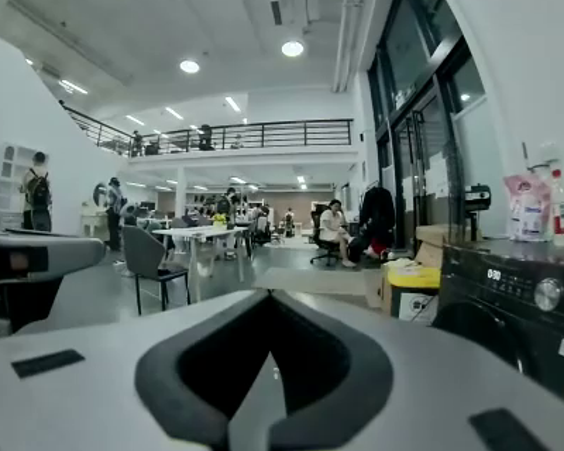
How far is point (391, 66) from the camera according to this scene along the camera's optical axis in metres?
3.090

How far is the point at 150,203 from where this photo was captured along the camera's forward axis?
562.2 cm

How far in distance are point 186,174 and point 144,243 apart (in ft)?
16.652

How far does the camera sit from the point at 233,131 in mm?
5538

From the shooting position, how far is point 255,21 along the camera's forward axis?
3.219 m

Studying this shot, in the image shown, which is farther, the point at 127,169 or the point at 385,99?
the point at 127,169

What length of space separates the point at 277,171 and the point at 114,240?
173.25 inches

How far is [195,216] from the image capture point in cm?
490.7

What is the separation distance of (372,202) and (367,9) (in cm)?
351.5

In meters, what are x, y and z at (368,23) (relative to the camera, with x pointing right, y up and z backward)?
(1.648, 3.585, -2.665)

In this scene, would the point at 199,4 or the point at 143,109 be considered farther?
the point at 143,109

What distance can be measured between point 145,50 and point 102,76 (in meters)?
1.973

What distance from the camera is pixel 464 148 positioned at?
1.663 m

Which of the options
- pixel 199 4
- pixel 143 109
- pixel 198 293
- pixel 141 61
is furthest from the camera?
pixel 143 109

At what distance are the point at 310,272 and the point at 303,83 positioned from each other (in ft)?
16.957

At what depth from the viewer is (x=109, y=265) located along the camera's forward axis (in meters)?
3.078

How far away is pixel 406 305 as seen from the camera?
1.236 m

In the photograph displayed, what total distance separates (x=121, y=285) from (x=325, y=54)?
243.42 inches

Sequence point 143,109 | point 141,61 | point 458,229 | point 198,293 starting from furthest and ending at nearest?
point 143,109
point 141,61
point 198,293
point 458,229

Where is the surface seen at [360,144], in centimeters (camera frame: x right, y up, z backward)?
(189.1, 188.9, -466.6)

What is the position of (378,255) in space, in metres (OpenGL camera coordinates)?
(1.589, -0.529, -3.398)

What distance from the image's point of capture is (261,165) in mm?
5518
